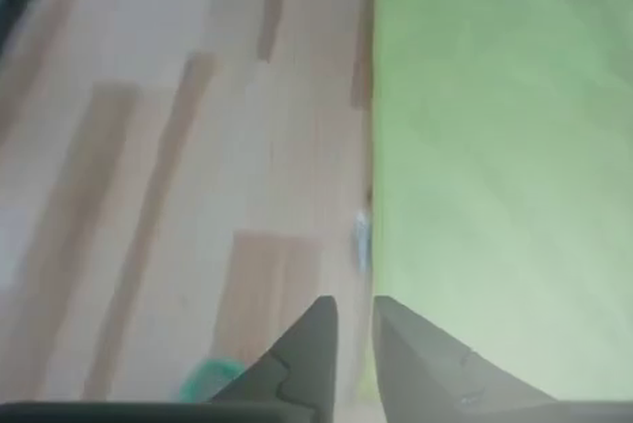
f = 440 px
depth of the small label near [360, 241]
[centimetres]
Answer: 18.9 cm
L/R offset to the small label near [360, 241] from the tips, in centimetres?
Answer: right 1.0 cm
